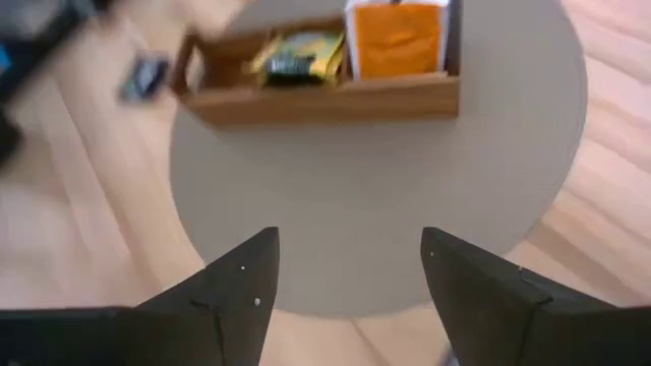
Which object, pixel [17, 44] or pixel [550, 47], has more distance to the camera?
pixel [17, 44]

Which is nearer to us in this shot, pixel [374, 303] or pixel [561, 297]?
It looks like pixel [561, 297] is nearer.

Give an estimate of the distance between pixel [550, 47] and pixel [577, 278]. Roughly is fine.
Looks like 168 mm.

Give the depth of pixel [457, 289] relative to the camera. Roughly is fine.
84 mm from the camera.

